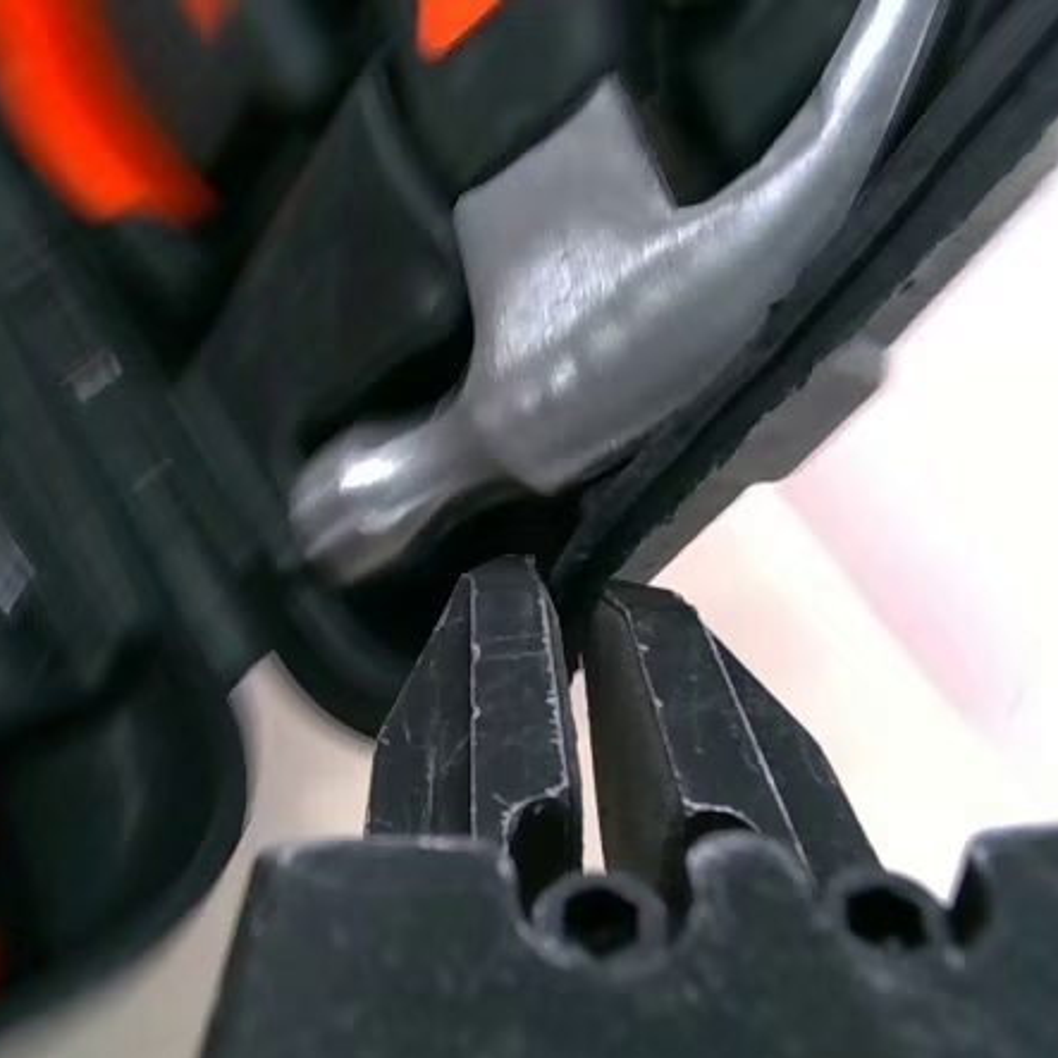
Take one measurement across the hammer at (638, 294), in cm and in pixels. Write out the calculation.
Physical size ≈ 3.2 cm
Edge pixels: (522, 155), (713, 385)
Size in pixels = √((713 − 522)² + (385 − 155)²) = 299 px
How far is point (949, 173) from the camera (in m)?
0.081
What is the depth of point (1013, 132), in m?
0.078
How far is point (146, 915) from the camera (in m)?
0.116
